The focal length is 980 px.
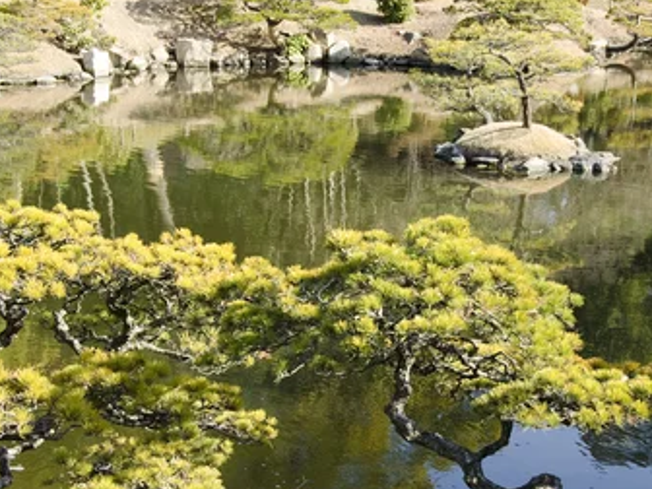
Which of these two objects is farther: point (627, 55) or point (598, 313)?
point (627, 55)

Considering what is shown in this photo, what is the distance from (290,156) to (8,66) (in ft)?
49.5

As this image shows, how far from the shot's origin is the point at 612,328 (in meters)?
13.2

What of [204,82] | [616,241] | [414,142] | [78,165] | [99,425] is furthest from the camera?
[204,82]

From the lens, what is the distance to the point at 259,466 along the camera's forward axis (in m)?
9.49

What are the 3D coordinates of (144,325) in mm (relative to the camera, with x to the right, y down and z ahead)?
(-1517, 677, 8286)

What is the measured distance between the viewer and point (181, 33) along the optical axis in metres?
43.8

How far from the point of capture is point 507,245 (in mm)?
17130

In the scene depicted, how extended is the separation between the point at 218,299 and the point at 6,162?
1587 cm

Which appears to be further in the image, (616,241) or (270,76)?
(270,76)

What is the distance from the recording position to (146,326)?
8.22 metres

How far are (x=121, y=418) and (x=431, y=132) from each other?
71.7 ft

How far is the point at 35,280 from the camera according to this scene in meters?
7.25

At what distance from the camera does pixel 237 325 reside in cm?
717

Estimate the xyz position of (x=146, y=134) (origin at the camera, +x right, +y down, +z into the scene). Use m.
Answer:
(-4.65, -2.84, 25.93)

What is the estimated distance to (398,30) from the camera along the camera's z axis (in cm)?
4600

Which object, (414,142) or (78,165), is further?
(414,142)

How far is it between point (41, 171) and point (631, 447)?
14.8 meters

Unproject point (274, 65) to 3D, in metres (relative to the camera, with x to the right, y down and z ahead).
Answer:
(-2.23, -7.84, 43.58)

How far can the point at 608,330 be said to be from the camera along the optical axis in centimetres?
1316

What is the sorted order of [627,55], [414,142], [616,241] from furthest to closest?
[627,55] → [414,142] → [616,241]

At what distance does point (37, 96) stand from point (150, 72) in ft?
25.4

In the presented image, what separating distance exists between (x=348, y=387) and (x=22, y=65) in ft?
91.4
